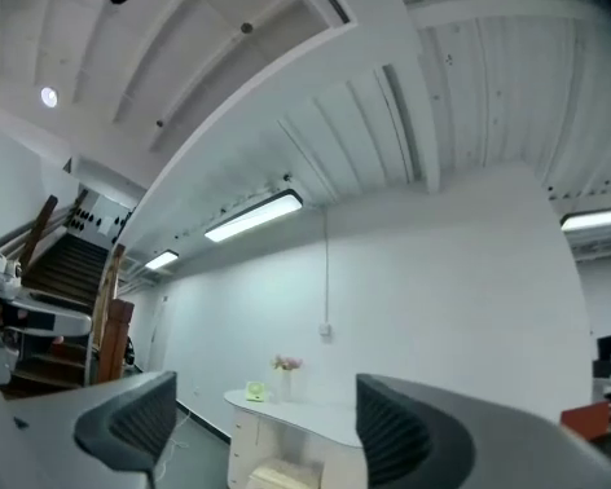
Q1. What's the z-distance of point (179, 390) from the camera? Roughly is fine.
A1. Close to 79 inches.

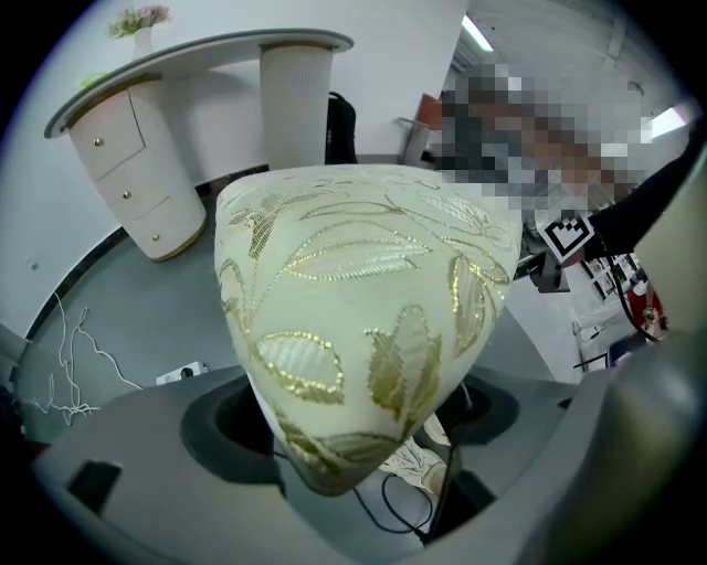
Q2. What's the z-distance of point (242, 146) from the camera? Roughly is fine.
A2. Close to 16 inches.

